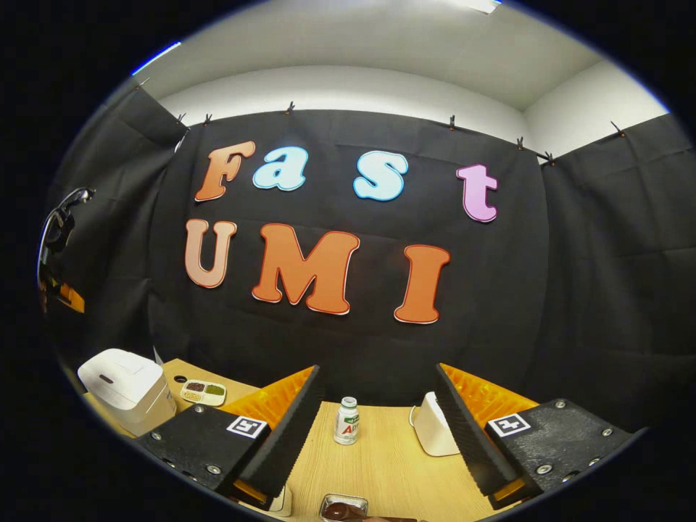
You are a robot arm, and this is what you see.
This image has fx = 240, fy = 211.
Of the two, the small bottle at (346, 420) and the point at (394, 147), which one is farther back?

the point at (394, 147)

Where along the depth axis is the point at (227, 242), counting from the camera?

85.7 centimetres

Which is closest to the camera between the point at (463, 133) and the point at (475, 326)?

the point at (475, 326)

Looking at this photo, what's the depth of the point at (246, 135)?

89.8 centimetres

